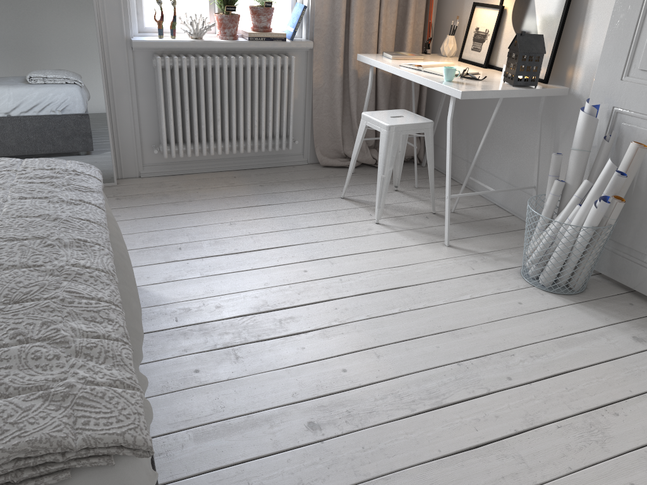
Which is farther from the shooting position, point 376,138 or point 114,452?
point 376,138

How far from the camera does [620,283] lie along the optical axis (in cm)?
261

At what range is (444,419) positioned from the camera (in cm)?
176

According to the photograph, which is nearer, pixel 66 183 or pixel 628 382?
pixel 66 183

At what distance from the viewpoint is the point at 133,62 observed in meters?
3.23

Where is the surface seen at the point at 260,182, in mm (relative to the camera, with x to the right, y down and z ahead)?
(-397, -369, 3541)

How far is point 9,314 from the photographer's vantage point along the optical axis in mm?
1113

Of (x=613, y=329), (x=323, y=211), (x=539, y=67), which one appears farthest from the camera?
(x=323, y=211)

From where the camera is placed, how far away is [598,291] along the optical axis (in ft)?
8.33

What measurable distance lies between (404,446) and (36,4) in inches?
110

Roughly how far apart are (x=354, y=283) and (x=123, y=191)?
1612 millimetres

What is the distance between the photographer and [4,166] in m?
1.86

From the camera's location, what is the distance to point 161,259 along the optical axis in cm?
258

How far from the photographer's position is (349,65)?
3.56 meters

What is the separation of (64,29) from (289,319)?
204 centimetres

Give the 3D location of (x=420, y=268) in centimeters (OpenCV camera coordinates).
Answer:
(46, 13, 264)

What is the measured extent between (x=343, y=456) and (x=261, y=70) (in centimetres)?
252

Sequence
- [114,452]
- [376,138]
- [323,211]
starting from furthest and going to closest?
[376,138]
[323,211]
[114,452]

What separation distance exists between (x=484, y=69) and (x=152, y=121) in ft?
6.48

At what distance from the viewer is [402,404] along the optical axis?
181cm

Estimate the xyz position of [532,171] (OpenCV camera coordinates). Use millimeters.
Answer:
(1165, -386, 3127)

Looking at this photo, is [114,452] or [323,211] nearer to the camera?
[114,452]

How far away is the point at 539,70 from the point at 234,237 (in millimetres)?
1693
